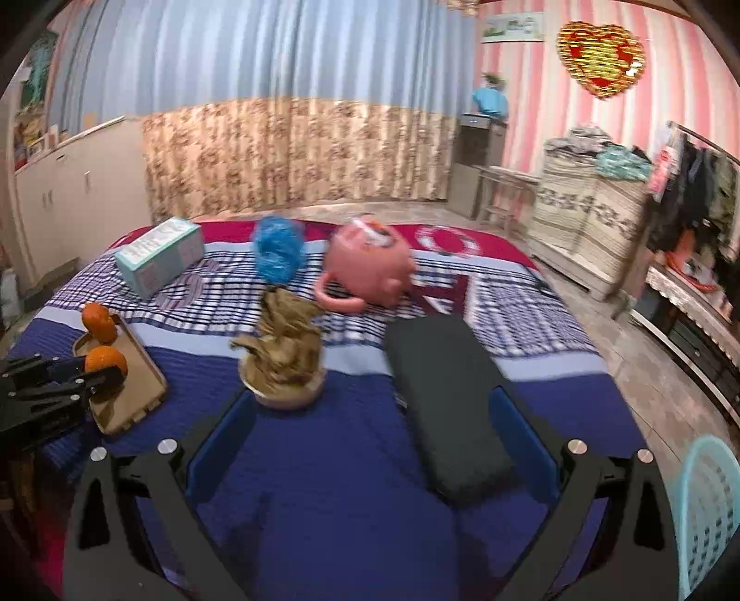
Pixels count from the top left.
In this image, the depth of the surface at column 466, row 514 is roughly 12 cm.
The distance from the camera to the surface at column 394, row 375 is 20 cm.
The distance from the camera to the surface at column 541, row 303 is 29 cm.
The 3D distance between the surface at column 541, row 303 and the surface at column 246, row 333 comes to 31 cm.
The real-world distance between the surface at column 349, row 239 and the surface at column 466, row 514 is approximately 23 cm.
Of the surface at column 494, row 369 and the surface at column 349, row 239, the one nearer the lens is the surface at column 494, row 369.
